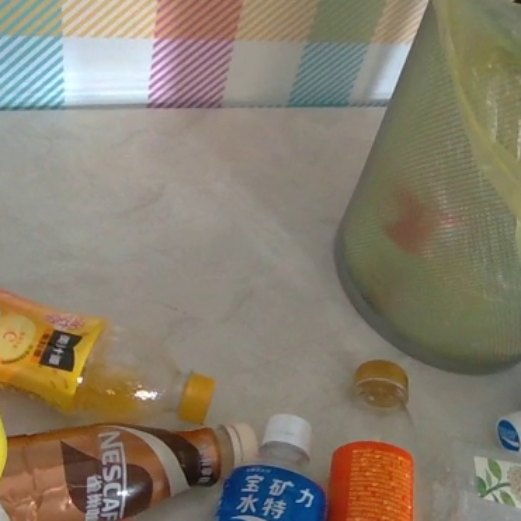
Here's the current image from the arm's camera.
The brown coffee bottle @ (x=107, y=475) would end up on which side, right or left, if the picture were turned through 360°? Answer in JSON. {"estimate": "left"}
If the robot turns its camera a little to the left, does the brown coffee bottle @ (x=107, y=475) move toward the middle of the view? Answer in JSON. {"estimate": "yes"}
If a waterline drawn on the image rose steadily from its bottom edge, which of the orange juice bottle @ (x=2, y=339) or the brown coffee bottle @ (x=107, y=475) would it reach first? Answer in JSON. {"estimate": "the brown coffee bottle"}
